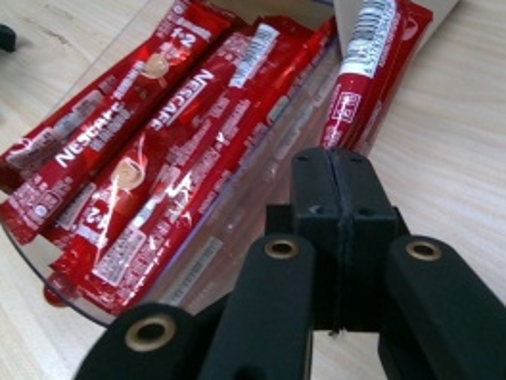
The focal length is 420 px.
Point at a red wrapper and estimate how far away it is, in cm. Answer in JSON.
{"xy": [194, 25], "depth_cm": 21.5}
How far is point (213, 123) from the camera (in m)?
0.179
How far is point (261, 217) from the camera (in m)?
0.191
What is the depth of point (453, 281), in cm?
6.3
